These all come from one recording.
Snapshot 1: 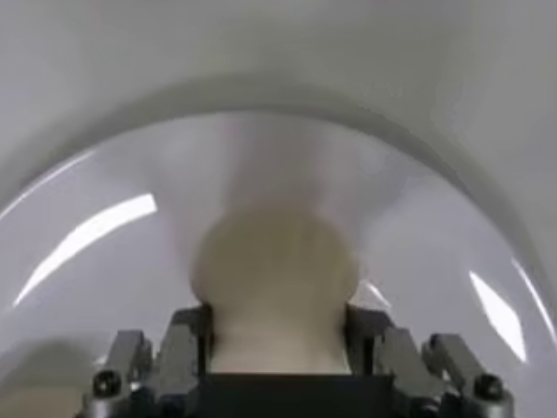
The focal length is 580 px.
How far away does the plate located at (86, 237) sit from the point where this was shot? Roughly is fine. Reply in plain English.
Roughly 0.28 m from the viewpoint.
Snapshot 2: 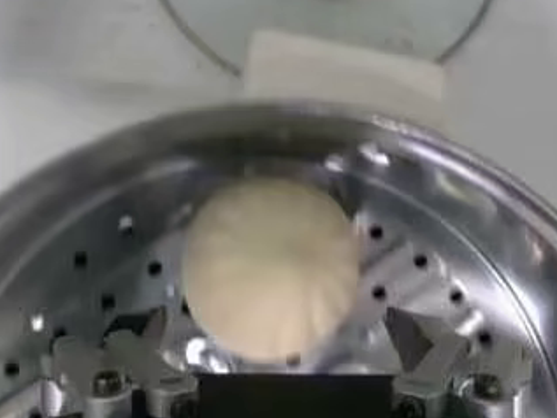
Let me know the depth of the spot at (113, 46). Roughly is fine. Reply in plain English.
I'd estimate 0.41 m.
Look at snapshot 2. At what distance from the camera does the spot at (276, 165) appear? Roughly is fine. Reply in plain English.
About 0.27 m from the camera.
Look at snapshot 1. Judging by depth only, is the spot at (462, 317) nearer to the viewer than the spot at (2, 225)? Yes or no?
no
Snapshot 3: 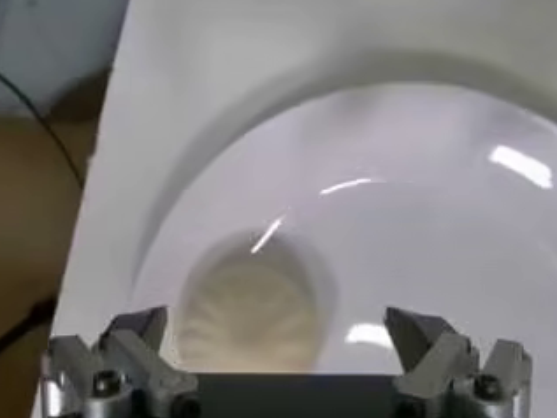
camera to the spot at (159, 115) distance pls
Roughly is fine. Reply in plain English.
Roughly 0.34 m.
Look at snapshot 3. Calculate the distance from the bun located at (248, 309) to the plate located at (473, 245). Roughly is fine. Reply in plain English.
It's about 0.13 m.
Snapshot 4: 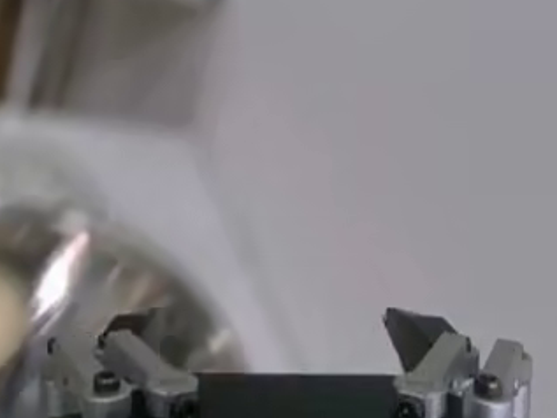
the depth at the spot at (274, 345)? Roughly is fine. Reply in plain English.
Roughly 0.70 m from the viewpoint.
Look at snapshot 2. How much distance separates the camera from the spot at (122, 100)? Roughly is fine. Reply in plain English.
It's about 0.40 m away.
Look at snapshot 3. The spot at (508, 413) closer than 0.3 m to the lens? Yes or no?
yes
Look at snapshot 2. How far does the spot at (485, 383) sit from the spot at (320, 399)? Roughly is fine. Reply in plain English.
About 0.04 m apart.
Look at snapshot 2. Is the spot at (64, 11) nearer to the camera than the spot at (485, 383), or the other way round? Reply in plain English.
I'd say the spot at (485, 383).
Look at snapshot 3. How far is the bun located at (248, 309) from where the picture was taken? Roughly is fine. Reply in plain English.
Maybe 0.33 m.
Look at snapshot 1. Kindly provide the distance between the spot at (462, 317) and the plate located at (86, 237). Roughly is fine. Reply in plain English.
It comes to 0.20 m.
